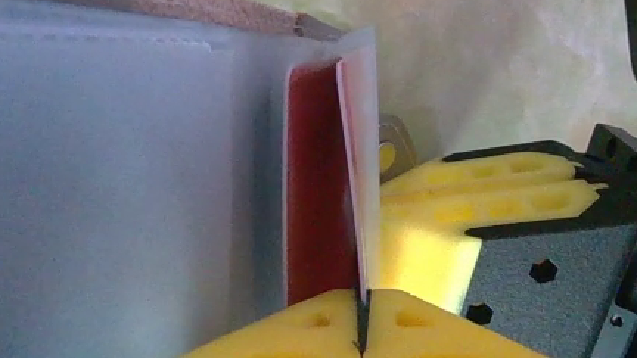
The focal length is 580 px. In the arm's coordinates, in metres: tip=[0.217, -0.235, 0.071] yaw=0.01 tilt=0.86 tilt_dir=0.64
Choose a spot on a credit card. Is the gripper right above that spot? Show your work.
Credit card: at (357, 179)
Going straight down, the gripper lands at: (290, 256)
Gap right in the image ≈ 0.007 m
Gap up in the image ≈ 0.015 m
Image right, in the arm's axes = (cos(yaw), sin(yaw)) = (cos(0.01), sin(0.01)) = (1.000, 0.010)
Image up, in the arm's axes = (-sin(yaw), cos(yaw)) = (-0.010, 1.000)
Move = gap right * image right + gap up * image up = 0.007 * (1.000, 0.010) + 0.015 * (-0.010, 1.000) = (0.007, 0.015) m
Target = tip + move = (0.217, -0.235) + (0.007, 0.015) = (0.224, -0.220) m
Distance to move = sqrt(0.007^2 + 0.015^2) = 0.017 m
Lined up (within 0.02 m)? 0.017 < 0.02, so yes
